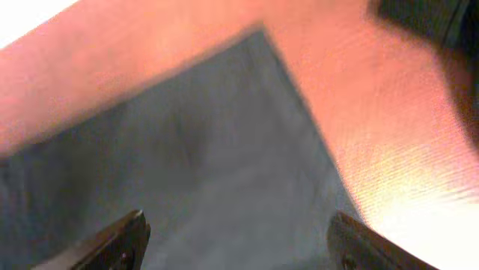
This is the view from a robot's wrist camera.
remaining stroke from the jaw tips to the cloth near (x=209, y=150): 0.15 m
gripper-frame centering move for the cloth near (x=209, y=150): 0.03 m to the left / 0.05 m down
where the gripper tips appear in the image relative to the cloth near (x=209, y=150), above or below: below
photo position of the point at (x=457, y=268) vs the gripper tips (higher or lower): lower
